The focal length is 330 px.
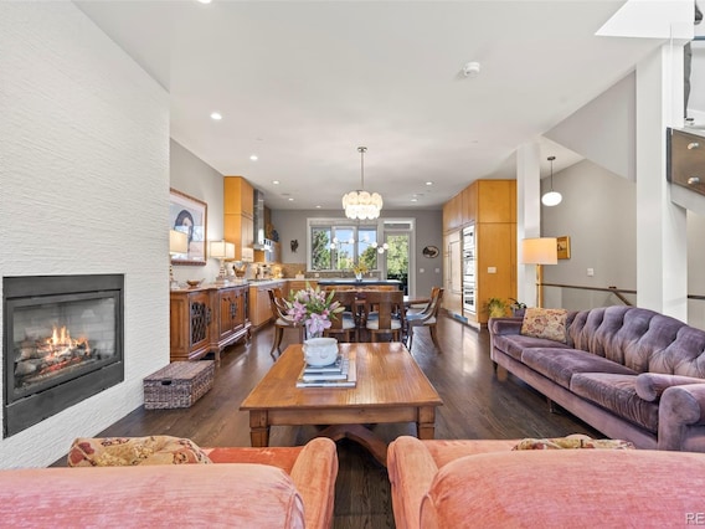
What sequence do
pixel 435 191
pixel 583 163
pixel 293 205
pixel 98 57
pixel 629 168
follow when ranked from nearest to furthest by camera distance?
1. pixel 98 57
2. pixel 629 168
3. pixel 583 163
4. pixel 435 191
5. pixel 293 205

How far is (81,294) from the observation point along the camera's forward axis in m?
2.44

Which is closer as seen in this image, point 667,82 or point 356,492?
point 356,492

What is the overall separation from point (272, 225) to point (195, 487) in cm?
951

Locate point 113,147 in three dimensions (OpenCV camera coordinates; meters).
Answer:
(-1.85, -0.91, 2.67)

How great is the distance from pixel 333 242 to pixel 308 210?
1.23 meters

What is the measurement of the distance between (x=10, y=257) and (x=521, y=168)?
17.8ft

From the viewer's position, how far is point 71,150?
230 centimetres

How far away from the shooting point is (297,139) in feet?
15.1

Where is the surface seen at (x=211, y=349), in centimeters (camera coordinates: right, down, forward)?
(-179, 109, 434)

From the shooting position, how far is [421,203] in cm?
915

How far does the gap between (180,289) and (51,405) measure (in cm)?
190

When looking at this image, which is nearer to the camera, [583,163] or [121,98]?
[121,98]

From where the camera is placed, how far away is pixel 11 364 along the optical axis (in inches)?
77.0

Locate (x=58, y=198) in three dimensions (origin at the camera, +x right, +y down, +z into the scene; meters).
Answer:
(-1.87, -0.43, 2.22)

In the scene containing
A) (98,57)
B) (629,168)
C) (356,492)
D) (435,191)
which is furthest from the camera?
(435,191)

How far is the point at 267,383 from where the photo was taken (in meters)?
2.05

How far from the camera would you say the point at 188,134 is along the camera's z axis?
14.8 ft

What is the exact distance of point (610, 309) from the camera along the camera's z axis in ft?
9.63

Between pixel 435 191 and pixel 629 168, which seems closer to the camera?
pixel 629 168

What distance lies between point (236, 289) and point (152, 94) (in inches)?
112

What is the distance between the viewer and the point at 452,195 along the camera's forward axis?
8.15m

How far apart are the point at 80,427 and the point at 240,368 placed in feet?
5.76
